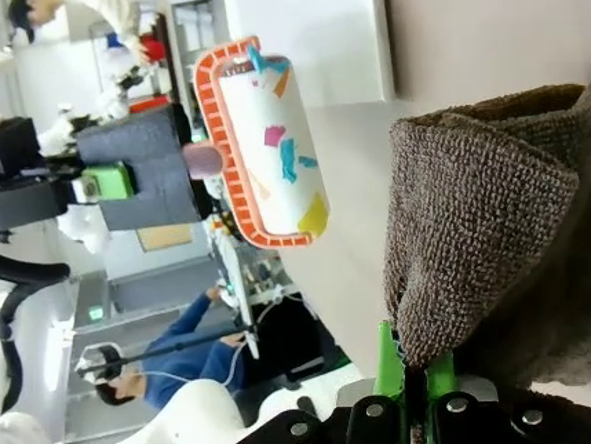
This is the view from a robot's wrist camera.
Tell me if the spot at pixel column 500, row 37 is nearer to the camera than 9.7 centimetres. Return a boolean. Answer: False
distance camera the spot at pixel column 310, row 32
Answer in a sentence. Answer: Seen from the camera, the spot at pixel column 310, row 32 lies at a depth of 31.8 centimetres.
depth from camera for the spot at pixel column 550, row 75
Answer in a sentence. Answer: From the lens, the spot at pixel column 550, row 75 is about 19.3 centimetres away.
